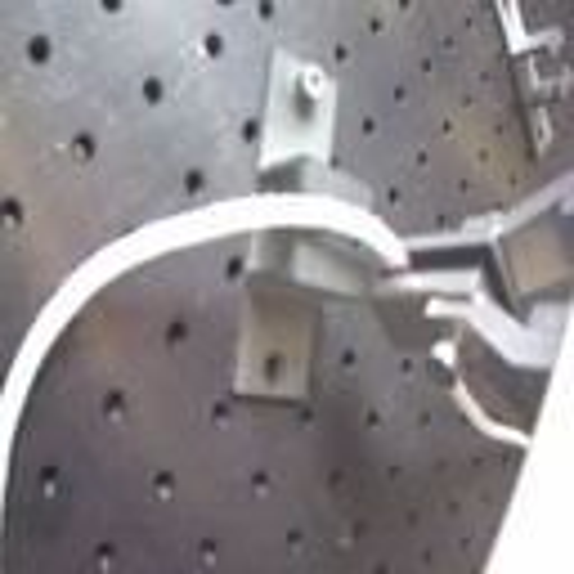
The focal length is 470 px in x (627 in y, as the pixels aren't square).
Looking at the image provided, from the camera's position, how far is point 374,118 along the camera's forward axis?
181 millimetres

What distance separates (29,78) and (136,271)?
0.050 metres

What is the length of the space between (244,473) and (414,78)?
14.3 centimetres

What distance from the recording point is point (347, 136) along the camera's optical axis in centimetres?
17.3

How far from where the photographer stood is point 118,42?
12.1cm

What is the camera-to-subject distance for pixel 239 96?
145mm

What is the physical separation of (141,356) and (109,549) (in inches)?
1.82

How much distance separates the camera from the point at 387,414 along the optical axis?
0.619 ft

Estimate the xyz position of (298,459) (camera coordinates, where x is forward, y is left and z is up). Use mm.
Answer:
(161, -2, -45)

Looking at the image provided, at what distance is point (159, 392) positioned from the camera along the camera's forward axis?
131 mm

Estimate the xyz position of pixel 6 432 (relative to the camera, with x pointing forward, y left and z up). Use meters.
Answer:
(0.097, 0.068, -0.025)

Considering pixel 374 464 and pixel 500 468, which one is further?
pixel 500 468

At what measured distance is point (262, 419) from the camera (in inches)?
6.00

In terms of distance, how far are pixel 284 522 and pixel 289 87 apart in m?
0.113

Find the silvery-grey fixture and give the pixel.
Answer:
[284,293]

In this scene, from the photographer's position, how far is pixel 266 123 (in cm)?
14.7

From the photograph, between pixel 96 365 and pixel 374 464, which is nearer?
pixel 96 365

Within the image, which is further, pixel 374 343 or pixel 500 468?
pixel 500 468
